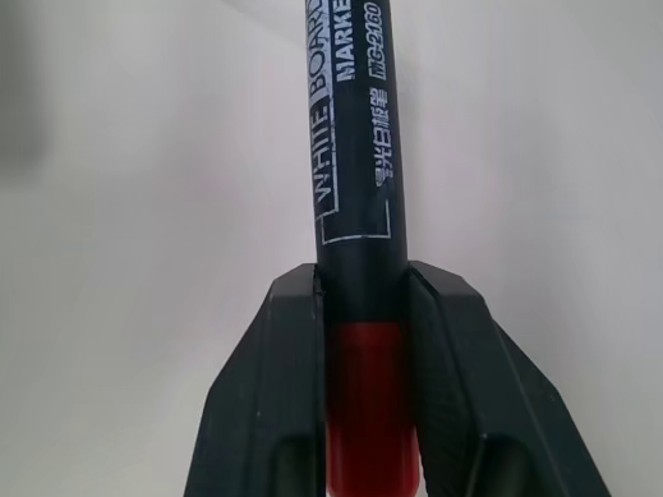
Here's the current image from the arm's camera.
- the depth at pixel (x=368, y=87)?
- approx. 8.9cm
- Which is farther from the spot the photo was taken from, the red marker seen at (x=354, y=188) or pixel (x=579, y=304)?
- pixel (x=579, y=304)
- What is the depth value of pixel (x=332, y=336)?
- approx. 8.7cm
- Is pixel (x=294, y=377) out past 10cm from the camera? (Y/N)
- N
- camera to pixel (x=344, y=88) distance pls
- approx. 8.9cm
